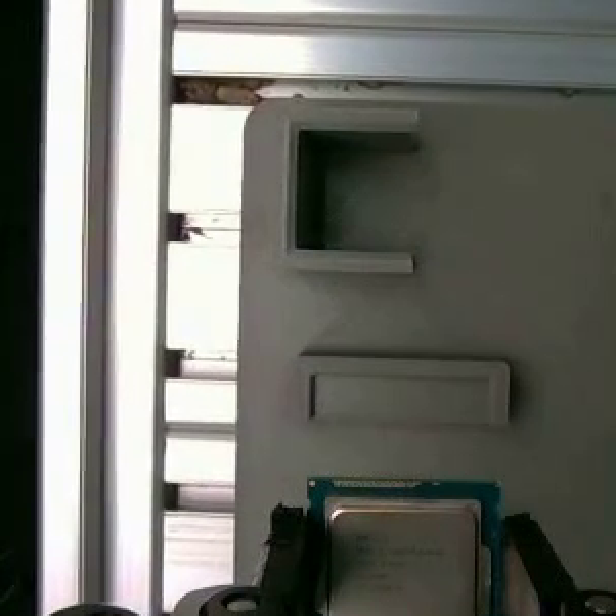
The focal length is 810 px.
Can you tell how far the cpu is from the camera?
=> 15.6 cm
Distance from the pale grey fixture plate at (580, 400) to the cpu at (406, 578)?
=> 9.4 cm
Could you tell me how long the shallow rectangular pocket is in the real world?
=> 5.6 cm
